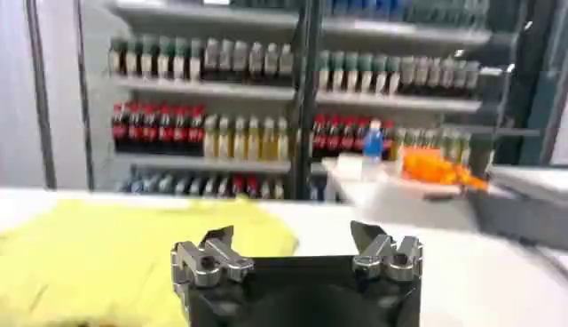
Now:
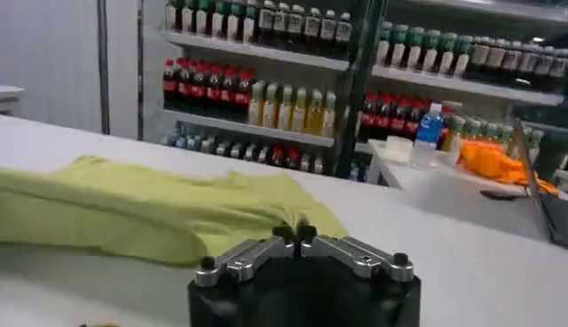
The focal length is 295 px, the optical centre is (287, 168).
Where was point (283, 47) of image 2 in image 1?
[231, 82]
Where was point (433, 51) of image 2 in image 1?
[368, 74]
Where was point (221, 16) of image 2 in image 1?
[166, 57]
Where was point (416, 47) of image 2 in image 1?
[353, 71]
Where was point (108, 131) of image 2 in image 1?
[54, 185]
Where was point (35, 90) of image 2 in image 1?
out of view
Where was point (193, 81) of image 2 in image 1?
[144, 123]
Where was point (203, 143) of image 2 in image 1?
[161, 183]
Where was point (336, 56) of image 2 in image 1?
[282, 86]
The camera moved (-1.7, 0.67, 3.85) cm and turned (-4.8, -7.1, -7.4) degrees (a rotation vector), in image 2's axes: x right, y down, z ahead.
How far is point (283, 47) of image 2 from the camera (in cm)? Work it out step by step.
Match in image 1: (231, 82)
Lens distortion: small
Without the rotation = (231, 82) rotated by (4.8, 7.1, 7.4) degrees = (280, 52)
Parallax in y = 52 - 47 = 5 px, too small to triangulate
Depth by eye ≈ 136.5 cm
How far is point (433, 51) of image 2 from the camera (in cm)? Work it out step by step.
Match in image 1: (368, 74)
Lens distortion: small
Without the rotation = (368, 74) rotated by (4.8, 7.1, 7.4) degrees = (426, 56)
Parallax in x = 426 - 433 = -7 px, too small to triangulate
Depth by eye ≈ 130.4 cm
